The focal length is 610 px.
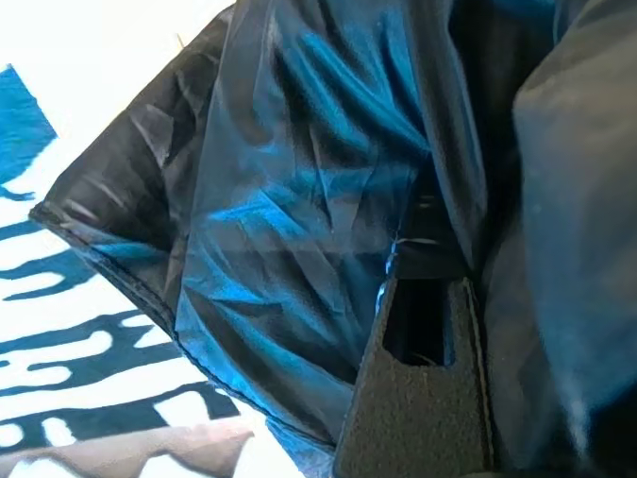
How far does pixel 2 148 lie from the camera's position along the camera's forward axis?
0.672 metres

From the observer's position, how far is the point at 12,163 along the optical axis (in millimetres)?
683

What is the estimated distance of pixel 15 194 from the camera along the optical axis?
705 millimetres

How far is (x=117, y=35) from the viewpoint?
0.590 m

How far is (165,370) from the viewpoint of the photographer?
33.87 inches

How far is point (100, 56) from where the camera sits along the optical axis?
604 mm

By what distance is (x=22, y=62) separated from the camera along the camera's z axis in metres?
0.614

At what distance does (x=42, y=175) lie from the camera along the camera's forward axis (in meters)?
0.691
